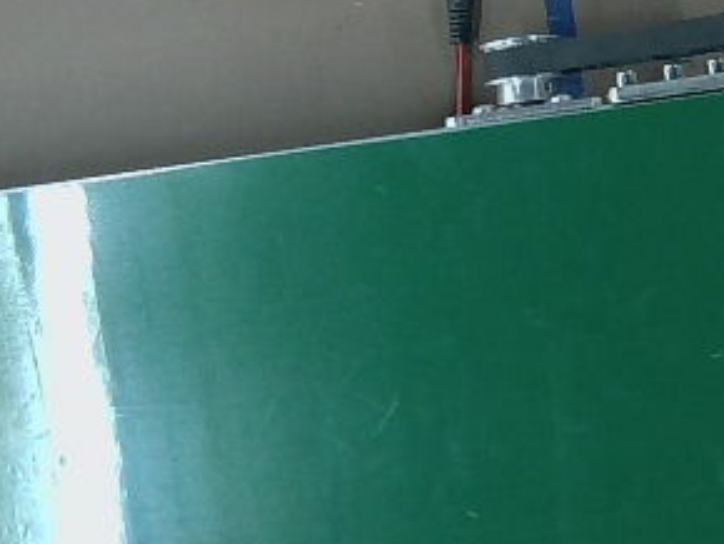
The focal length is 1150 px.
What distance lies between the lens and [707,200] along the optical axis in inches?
13.90

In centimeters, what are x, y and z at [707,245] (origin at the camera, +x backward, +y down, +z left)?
(-35.5, -0.8, -10.9)

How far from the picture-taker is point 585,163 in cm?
35.9

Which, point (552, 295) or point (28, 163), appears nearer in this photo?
point (552, 295)

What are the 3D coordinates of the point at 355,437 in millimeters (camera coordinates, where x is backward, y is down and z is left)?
(-381, 53, 2)

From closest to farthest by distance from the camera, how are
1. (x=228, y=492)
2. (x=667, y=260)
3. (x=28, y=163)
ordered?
1. (x=667, y=260)
2. (x=228, y=492)
3. (x=28, y=163)

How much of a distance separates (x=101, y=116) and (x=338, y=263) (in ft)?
0.423

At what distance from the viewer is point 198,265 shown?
0.385 metres

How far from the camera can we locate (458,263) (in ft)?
1.213

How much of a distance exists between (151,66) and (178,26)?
0.060 feet

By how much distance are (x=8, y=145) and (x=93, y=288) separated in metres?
0.096

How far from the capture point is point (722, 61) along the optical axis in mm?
351

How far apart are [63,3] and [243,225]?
0.132 metres

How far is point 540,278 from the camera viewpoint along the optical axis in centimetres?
36.5

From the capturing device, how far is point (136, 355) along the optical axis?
392 mm

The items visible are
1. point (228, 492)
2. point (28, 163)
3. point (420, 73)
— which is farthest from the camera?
point (28, 163)

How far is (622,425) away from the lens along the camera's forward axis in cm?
36.5

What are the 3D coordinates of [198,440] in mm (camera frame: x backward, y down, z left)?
(-391, 54, 52)

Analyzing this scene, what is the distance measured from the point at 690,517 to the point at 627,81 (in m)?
0.141

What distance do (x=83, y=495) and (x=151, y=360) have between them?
5.0 cm

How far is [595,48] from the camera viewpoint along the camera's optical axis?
37.6 centimetres

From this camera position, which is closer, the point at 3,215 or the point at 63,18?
the point at 3,215

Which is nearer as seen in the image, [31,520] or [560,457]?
[560,457]
